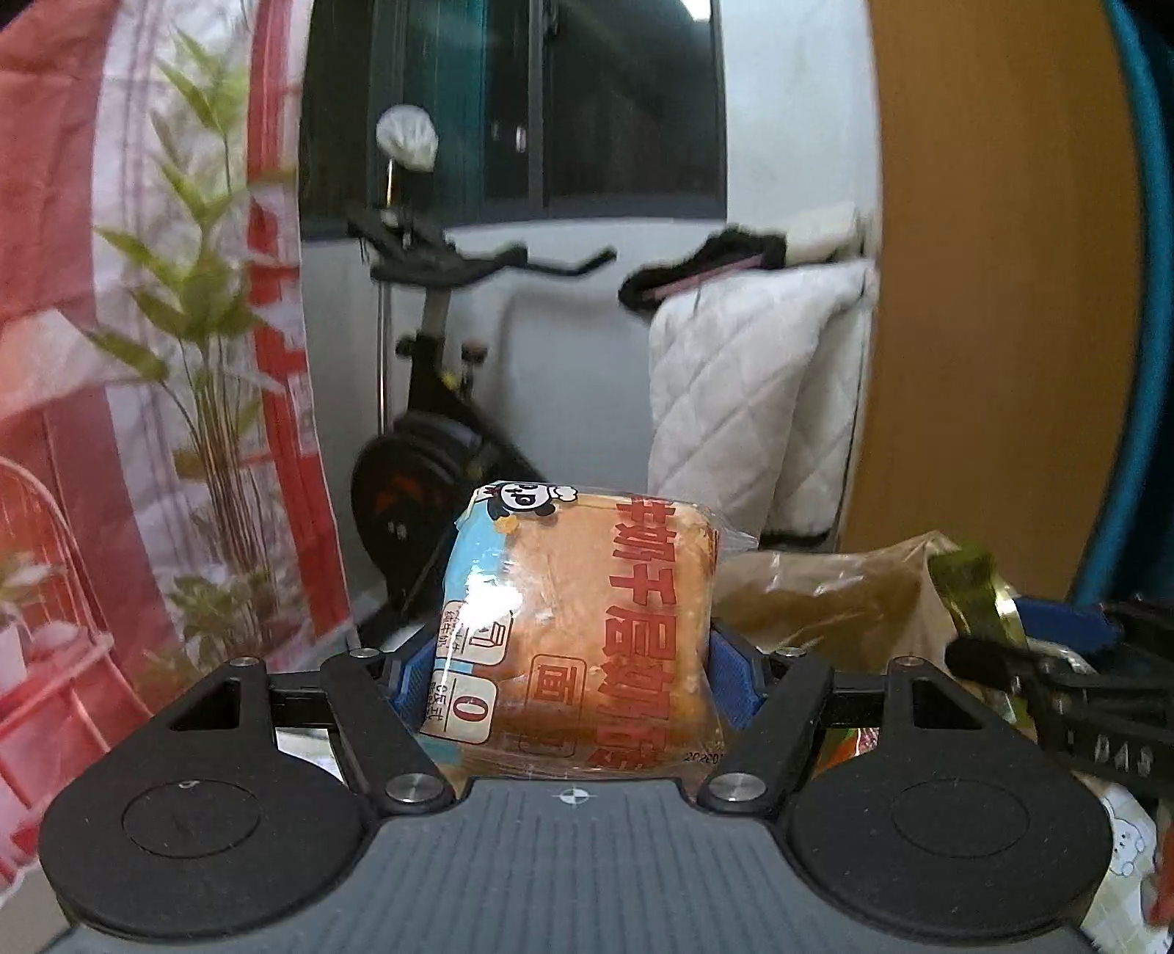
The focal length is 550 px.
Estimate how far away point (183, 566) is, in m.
0.695
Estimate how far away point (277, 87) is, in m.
0.624
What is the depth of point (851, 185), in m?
0.837
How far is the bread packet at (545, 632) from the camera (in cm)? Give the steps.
Real span ~ 6.5 cm
Opposite edges: (438, 631), (708, 636)
Span in the image = sqrt((708 - 438)**2 + (636 - 631)**2) = 270 px
Distance = focal length * real span / span in the image = 550 * 6.5 / 270 = 13.2 cm
